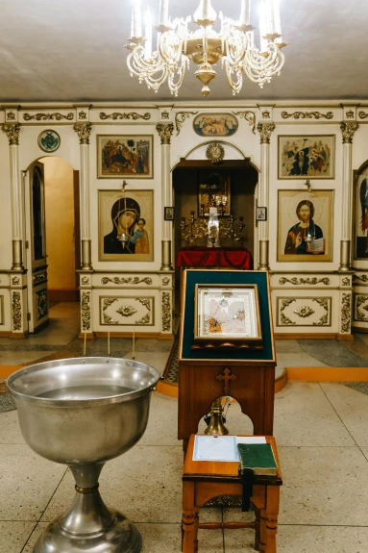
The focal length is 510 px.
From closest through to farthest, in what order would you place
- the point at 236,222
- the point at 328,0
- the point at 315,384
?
1. the point at 328,0
2. the point at 315,384
3. the point at 236,222

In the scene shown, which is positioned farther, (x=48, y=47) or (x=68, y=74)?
(x=68, y=74)

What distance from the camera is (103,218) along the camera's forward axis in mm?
7926

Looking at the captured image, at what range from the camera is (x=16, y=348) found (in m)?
7.31

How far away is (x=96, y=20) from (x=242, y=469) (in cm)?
407

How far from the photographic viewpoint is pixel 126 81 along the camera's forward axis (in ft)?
21.4

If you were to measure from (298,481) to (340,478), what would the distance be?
313 millimetres

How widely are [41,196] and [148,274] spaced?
94.7 inches

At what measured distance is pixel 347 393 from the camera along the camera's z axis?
5.53 meters

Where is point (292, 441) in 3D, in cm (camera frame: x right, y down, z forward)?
(92, 140, 434)

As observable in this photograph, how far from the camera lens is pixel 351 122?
7454 millimetres

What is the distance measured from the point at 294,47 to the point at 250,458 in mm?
4454

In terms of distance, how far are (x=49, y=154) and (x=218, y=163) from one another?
8.41 feet

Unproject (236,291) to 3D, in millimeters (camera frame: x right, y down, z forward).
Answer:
(327, 94, 3161)

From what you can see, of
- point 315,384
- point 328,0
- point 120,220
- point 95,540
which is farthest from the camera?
point 120,220

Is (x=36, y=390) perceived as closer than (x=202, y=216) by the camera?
Yes

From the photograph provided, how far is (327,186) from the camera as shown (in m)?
7.68

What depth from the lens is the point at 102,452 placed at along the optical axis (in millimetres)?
2622

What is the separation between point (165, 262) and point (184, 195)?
91.4 inches

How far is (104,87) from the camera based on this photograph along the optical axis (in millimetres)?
6830

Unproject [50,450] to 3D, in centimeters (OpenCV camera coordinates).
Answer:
(-67, 87, 259)

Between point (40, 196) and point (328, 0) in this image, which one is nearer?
point (328, 0)

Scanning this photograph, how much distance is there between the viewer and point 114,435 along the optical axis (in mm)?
2614
